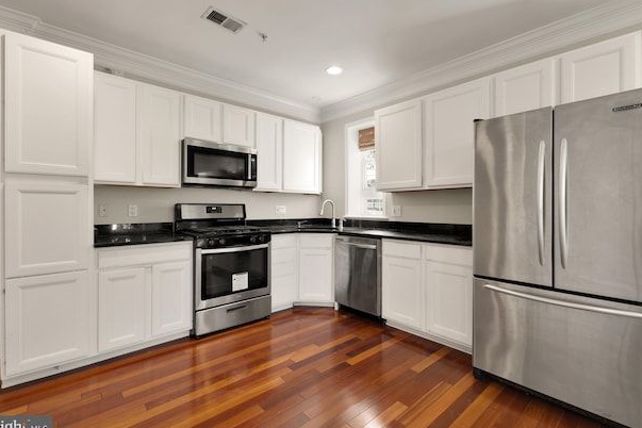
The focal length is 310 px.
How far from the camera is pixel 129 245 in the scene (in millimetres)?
2467

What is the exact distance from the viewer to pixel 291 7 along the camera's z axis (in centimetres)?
232

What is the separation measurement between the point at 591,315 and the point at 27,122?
3692 millimetres

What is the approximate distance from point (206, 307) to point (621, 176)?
10.2 feet

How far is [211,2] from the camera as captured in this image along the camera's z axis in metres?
2.27

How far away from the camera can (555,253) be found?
6.17 feet

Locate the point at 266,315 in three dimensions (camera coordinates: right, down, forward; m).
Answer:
(-0.59, 1.09, 3.36)

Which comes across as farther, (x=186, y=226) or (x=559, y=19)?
(x=186, y=226)

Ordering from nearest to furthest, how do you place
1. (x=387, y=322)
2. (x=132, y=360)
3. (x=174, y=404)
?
1. (x=174, y=404)
2. (x=132, y=360)
3. (x=387, y=322)

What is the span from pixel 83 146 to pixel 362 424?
2644 millimetres

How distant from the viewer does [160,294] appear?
105 inches

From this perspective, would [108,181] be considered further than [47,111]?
Yes

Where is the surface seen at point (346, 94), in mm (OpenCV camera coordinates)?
(331, -1564, 4072)

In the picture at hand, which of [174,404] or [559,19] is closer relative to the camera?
[174,404]

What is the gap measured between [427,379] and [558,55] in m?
2.53

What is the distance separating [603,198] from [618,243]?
0.81 feet

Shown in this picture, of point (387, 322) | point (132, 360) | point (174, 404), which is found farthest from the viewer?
point (387, 322)

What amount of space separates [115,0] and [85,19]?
44 centimetres

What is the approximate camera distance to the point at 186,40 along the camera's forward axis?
110 inches

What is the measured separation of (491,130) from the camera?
2152mm

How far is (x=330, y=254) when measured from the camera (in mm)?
3685

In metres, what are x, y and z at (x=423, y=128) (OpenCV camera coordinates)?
(1.01, -0.85, 3.09)

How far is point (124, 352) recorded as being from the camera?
8.32 ft
